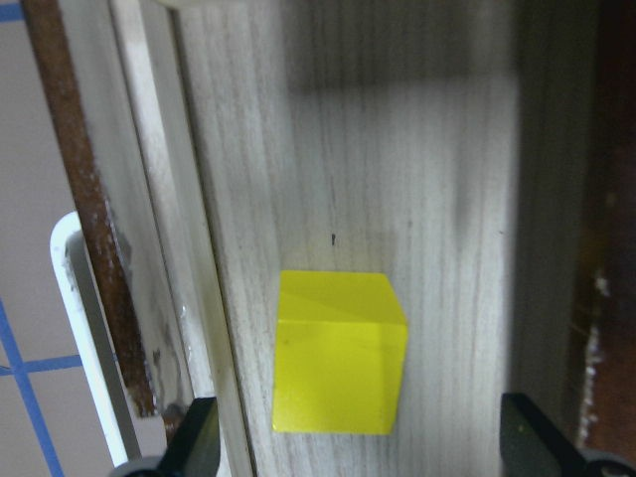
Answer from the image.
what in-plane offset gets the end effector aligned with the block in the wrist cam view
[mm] 5 to the left, 23 up
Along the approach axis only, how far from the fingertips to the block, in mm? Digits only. 12
